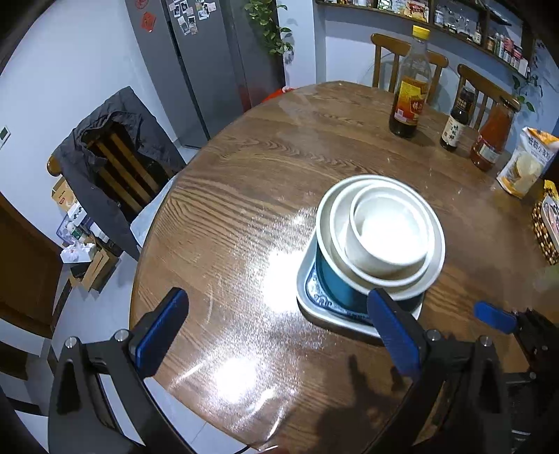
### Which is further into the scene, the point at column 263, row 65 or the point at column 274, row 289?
The point at column 263, row 65.

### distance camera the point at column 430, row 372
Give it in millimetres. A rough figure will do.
46 mm.

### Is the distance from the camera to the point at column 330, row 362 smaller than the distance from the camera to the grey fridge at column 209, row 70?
Yes.

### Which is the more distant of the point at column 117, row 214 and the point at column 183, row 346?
The point at column 117, row 214.

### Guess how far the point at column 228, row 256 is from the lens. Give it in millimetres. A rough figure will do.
264 mm.

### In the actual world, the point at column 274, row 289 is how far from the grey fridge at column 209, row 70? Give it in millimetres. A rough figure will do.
1232 mm.

